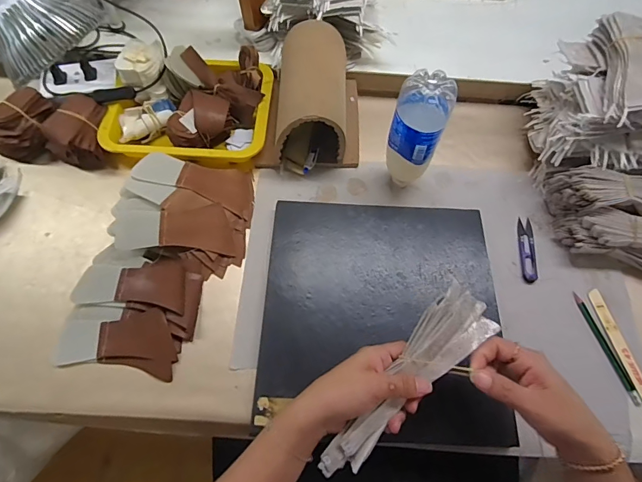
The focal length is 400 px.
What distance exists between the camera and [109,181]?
24.46 inches

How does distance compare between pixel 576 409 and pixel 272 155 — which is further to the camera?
pixel 272 155

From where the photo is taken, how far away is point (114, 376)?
509 mm

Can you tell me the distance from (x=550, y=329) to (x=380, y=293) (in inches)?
9.27

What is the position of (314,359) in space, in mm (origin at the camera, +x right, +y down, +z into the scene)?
(-8, 147, 503)

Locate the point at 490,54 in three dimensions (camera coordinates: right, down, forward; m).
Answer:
(0.321, -0.353, 0.729)

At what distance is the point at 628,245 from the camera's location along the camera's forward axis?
1.739 feet

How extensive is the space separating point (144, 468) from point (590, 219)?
50.18 inches

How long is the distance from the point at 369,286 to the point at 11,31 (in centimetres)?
43.9

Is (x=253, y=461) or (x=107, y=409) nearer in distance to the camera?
(x=253, y=461)

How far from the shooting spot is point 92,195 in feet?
2.006

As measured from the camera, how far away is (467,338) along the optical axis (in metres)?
0.404

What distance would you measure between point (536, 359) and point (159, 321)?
437 millimetres

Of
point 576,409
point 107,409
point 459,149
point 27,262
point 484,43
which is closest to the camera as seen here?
point 576,409

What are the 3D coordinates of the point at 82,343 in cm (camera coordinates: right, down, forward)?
(-30.6, 13.1, 51.8)

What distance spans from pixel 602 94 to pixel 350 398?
1.621ft

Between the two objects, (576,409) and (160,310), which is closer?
(576,409)

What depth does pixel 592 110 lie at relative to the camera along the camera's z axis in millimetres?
505

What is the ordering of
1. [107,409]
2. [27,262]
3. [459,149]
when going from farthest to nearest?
[459,149], [27,262], [107,409]

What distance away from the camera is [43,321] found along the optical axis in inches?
21.02

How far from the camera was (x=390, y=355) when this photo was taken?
0.400 metres

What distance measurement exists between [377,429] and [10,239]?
0.572 meters

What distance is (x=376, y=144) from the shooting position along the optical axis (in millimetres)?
637
